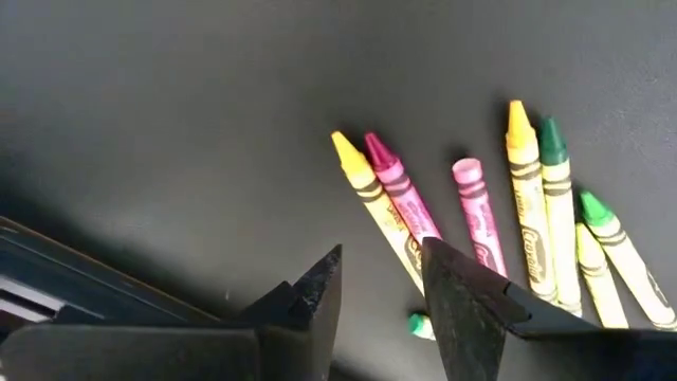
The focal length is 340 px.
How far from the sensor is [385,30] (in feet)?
0.307

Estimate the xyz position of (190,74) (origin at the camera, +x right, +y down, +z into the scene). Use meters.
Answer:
(-0.044, -0.035, 0.100)

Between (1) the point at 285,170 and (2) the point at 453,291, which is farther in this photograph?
(1) the point at 285,170

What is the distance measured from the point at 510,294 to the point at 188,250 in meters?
0.117

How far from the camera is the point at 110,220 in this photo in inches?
5.03

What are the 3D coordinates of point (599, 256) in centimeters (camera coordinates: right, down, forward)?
(9.7, 2.4, 12.7)

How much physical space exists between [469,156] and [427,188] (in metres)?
0.018

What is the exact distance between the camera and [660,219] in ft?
0.421

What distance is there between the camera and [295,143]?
0.111 metres

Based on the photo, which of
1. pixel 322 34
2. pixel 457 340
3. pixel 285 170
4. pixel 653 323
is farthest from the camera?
pixel 653 323

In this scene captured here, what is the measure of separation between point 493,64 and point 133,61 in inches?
4.08

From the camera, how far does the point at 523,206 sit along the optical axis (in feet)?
0.377

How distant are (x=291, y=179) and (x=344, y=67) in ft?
0.136

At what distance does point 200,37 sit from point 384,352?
158 millimetres

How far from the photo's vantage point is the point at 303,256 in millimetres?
138

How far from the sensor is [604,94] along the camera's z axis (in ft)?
0.338

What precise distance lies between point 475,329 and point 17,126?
14.4 cm

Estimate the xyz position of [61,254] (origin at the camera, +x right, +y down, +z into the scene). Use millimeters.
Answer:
(-109, 24, 132)

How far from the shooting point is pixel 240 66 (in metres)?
0.098

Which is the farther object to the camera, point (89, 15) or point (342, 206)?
point (342, 206)

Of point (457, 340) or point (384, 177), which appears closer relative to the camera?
point (457, 340)

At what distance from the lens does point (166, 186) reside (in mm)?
120

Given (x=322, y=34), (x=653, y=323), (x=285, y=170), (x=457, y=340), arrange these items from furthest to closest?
(x=653, y=323), (x=285, y=170), (x=322, y=34), (x=457, y=340)
